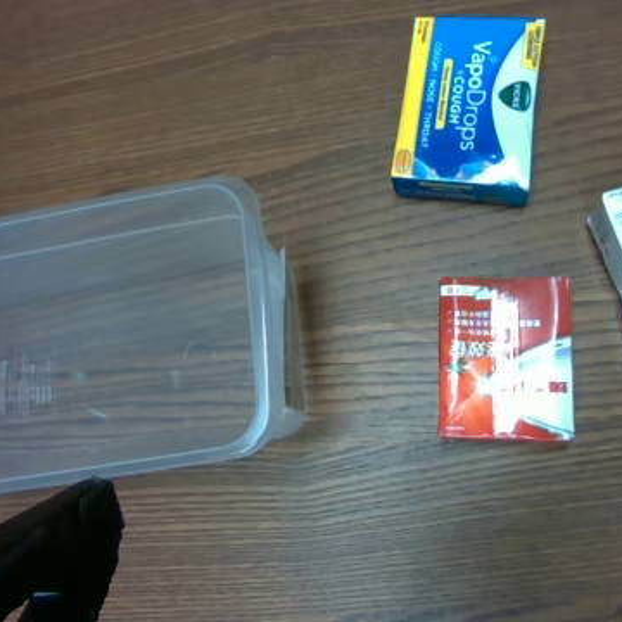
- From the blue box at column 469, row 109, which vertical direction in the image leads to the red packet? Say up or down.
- Down
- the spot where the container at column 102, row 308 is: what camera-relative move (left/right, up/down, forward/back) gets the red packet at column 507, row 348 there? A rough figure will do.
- 25 cm left, 2 cm up and 8 cm forward
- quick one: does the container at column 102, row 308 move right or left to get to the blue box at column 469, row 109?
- Right
